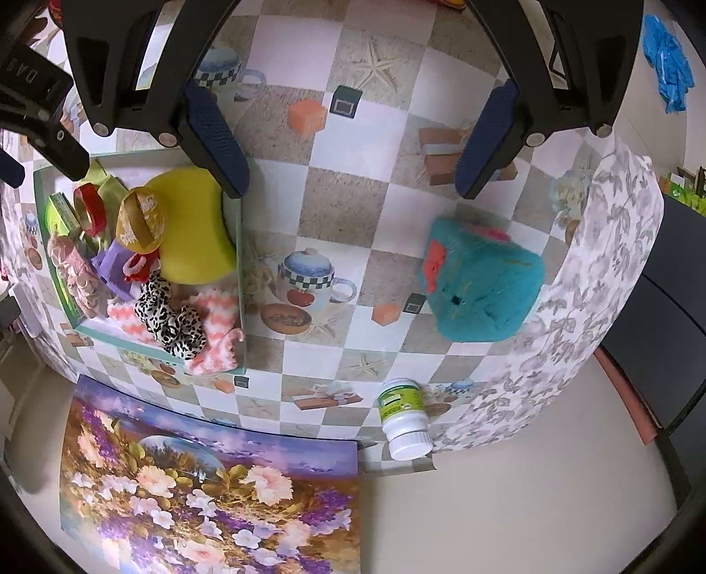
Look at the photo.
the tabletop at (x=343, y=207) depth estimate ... 22.0cm
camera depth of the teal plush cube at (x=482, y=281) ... 16.4cm
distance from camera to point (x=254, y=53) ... 14.8cm
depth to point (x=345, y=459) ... 38.7cm
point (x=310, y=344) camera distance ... 29.2cm
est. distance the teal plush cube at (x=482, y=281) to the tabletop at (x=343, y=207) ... 12.4cm
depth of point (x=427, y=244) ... 23.9cm
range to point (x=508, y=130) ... 6.4cm
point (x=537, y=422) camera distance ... 61.1cm
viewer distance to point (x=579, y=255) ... 26.8cm
